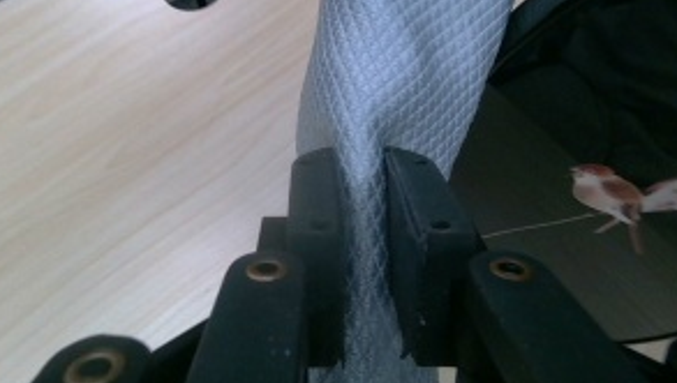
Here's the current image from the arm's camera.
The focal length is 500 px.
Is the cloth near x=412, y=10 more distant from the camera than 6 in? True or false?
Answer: false
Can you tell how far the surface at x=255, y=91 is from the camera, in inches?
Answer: around 14.3 in
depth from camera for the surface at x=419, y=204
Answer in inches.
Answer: around 3.2 in
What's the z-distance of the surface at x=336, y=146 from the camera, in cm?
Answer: around 10.5 cm
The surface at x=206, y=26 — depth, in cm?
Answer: around 37.9 cm
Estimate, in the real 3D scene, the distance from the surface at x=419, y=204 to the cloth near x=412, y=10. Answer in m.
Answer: around 0.058 m
